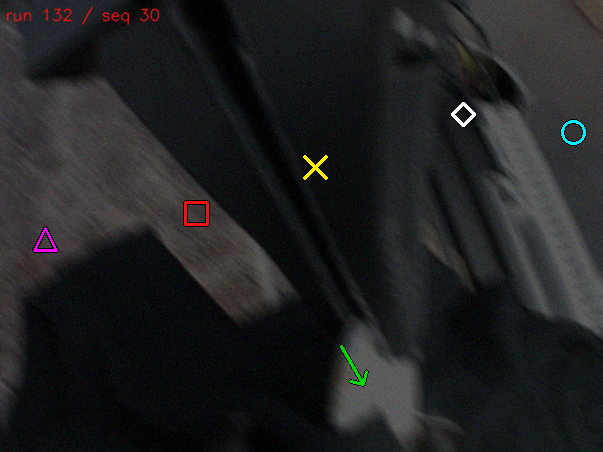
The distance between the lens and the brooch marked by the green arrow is 80 millimeters.
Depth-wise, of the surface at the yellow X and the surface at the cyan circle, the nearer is the surface at the yellow X.
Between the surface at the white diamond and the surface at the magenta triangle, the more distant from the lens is the surface at the white diamond.
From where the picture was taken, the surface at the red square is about 262 millimeters away.
